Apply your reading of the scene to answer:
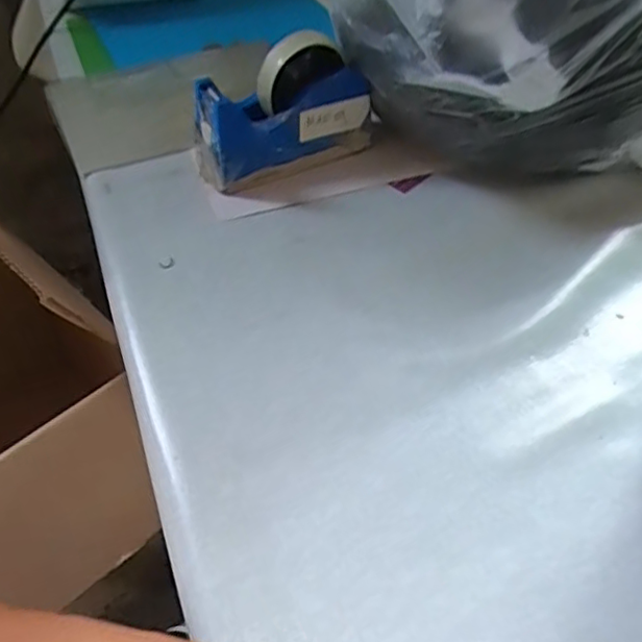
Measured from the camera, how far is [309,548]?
0.381m

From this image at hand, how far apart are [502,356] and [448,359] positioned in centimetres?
4.0

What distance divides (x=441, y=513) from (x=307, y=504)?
0.272ft

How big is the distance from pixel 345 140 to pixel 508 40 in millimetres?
191

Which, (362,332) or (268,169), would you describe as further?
(268,169)

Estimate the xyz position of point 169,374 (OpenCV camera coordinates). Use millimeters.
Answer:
(-108, 38, 452)

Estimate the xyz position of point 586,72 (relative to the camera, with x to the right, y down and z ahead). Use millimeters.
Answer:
(197, -184, 471)

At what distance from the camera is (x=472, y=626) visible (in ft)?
1.156

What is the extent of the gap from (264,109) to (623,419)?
38.8 cm

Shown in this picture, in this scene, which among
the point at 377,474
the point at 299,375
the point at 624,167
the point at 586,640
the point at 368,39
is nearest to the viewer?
the point at 586,640

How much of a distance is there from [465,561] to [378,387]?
13.0cm

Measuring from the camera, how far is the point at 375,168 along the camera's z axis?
0.598m

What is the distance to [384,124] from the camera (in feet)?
2.002

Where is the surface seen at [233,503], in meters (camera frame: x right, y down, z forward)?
(-0.054, 0.114, 0.395)

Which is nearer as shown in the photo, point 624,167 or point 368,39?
point 368,39

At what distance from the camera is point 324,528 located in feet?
1.272

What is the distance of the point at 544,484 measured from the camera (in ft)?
1.330

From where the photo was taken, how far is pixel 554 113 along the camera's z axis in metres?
0.500

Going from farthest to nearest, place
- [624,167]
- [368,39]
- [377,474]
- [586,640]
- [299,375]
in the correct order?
[624,167] > [368,39] > [299,375] > [377,474] > [586,640]

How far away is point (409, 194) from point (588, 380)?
23.4 cm

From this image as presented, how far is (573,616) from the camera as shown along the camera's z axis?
358 millimetres

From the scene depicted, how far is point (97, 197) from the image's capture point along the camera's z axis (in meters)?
0.576
